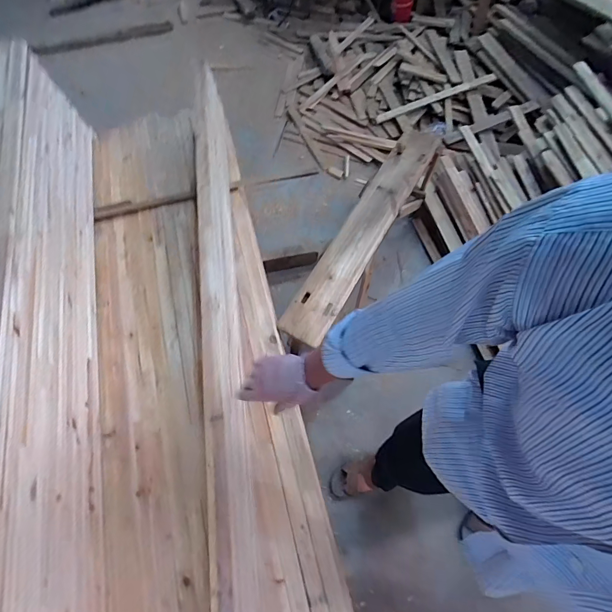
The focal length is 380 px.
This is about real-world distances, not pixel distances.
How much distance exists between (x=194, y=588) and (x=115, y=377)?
1.828ft

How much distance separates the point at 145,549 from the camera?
2.977ft

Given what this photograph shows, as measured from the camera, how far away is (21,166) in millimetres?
1072

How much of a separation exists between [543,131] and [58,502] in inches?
77.32

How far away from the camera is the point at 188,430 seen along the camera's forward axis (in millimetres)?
1021

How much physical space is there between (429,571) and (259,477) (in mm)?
717

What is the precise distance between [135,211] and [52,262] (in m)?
0.424

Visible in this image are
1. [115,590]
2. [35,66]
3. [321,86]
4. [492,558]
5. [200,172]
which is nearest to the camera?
[492,558]

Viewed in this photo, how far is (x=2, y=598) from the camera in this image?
1.970ft

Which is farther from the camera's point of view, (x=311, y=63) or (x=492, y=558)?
(x=311, y=63)

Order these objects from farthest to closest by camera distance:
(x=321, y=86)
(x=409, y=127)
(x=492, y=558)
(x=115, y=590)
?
(x=321, y=86) → (x=409, y=127) → (x=115, y=590) → (x=492, y=558)

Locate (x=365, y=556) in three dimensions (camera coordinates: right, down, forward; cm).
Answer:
(19.4, 81.6, 123.1)

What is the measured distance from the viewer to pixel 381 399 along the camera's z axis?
4.717 feet

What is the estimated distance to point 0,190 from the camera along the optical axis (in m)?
0.999

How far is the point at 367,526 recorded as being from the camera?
4.122 feet

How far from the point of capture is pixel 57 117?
1339 mm

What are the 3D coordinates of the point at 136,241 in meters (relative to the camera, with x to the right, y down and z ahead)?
(-0.589, -0.223, 1.313)

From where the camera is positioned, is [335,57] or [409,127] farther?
[335,57]

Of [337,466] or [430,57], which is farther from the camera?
[430,57]

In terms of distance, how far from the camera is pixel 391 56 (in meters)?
2.056

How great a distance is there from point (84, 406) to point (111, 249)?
22.96 inches

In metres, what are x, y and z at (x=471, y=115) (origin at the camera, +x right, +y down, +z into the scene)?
(0.860, -0.989, 1.963)

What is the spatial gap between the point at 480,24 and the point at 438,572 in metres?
2.480
